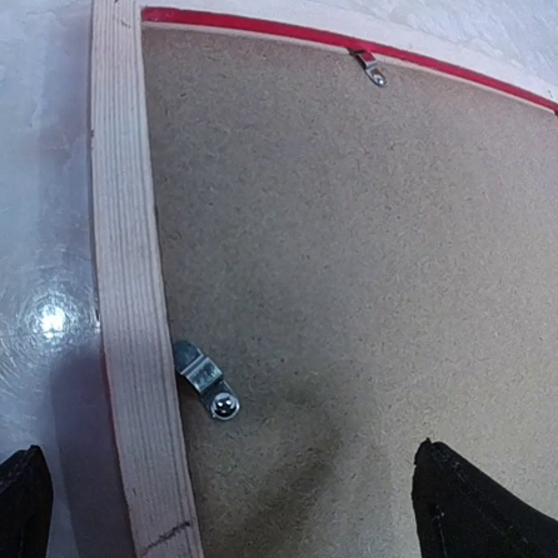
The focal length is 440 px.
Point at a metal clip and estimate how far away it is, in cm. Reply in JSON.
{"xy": [195, 367], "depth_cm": 10.7}
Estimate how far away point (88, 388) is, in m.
0.11
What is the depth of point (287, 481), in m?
0.11
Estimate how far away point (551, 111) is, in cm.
21.8
